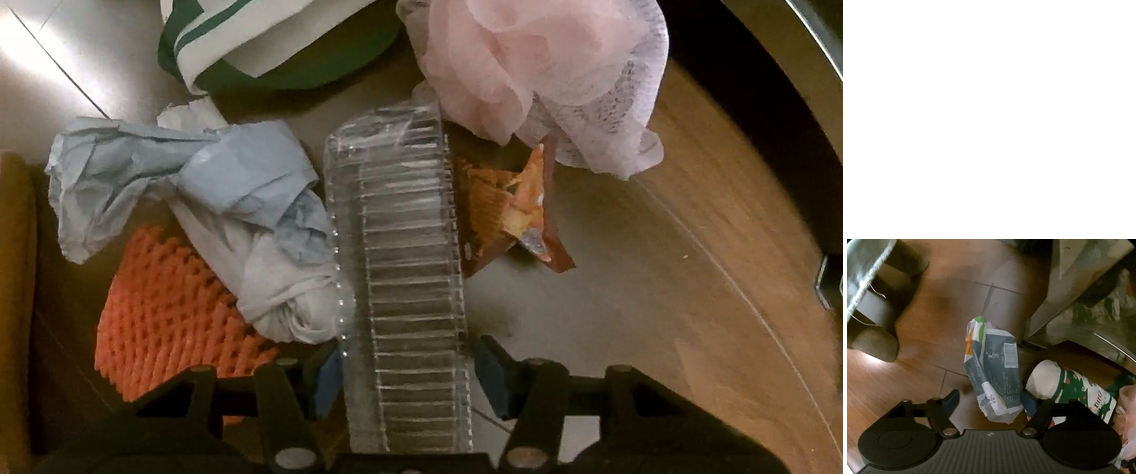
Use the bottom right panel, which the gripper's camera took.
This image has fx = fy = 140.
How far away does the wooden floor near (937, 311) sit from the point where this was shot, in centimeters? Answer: 18.6 centimeters
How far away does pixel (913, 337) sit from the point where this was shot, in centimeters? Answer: 18.5 centimeters
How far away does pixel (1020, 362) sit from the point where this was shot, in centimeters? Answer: 18.1 centimeters
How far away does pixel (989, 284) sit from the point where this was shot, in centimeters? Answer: 18.8 centimeters
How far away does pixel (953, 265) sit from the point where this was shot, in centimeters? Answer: 19.1 centimeters
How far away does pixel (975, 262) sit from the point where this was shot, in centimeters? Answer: 19.1 centimeters
